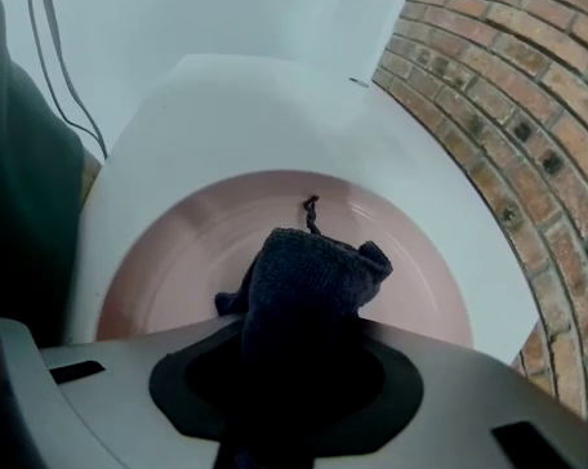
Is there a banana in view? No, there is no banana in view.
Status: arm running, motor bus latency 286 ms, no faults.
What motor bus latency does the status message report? 286 ms
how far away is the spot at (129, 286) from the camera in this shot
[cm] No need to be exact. 10
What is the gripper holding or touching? A dark blue cloth
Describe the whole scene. A dark blue cloth with a twisted cord loop is in front of the camera, above a round pink surface that looks like a plate or basin. A white surface surrounds it, and there is a brick wall on the right. Part of the gripper shows along the bottom, with something dark green and a cable on the left.
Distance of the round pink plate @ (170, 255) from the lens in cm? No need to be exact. 12
